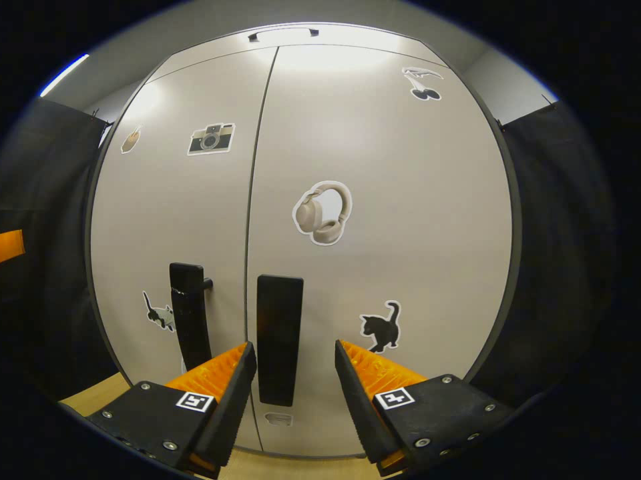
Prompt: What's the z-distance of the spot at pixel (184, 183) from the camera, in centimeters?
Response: About 16.6 cm from the camera.

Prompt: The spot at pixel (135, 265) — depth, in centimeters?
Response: Estimated at 16.4 cm.

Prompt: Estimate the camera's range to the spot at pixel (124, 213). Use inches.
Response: Somewhere near 6.4 in.

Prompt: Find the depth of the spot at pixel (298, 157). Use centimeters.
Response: Roughly 16.5 cm.

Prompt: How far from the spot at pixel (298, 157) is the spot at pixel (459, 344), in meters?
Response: I get 0.270 m.

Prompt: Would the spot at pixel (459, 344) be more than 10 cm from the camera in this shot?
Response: yes

